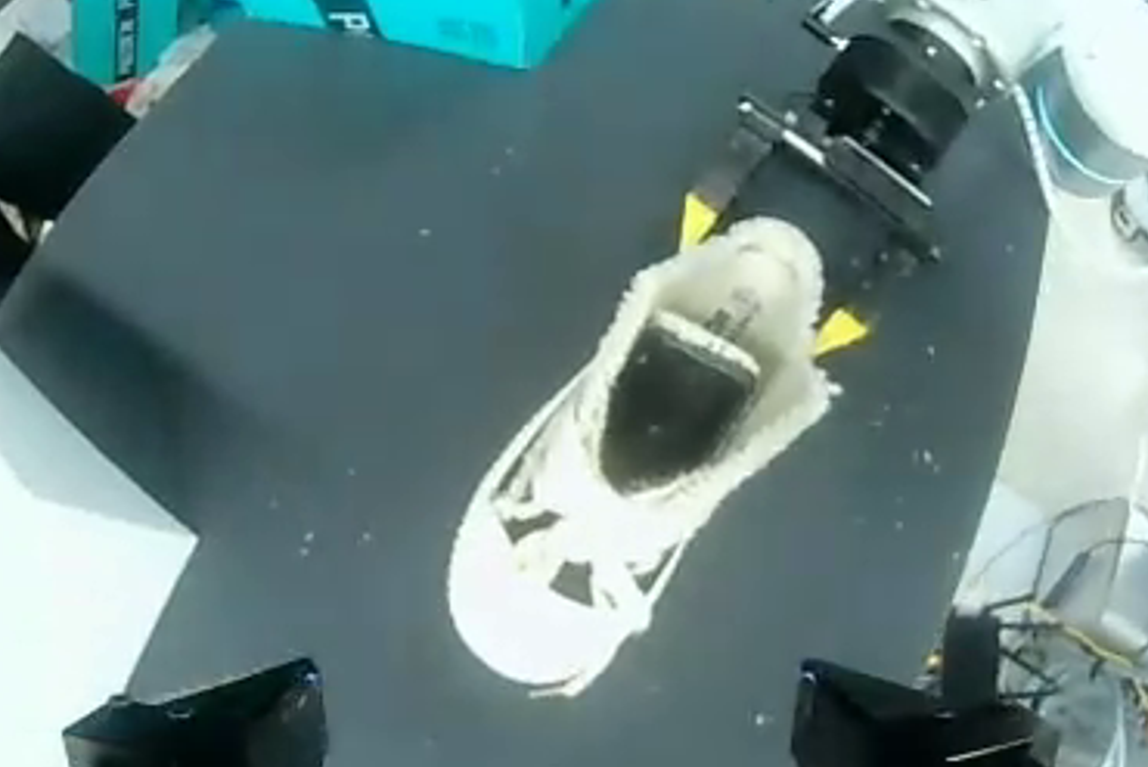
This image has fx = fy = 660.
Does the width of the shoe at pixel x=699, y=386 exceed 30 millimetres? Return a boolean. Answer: True
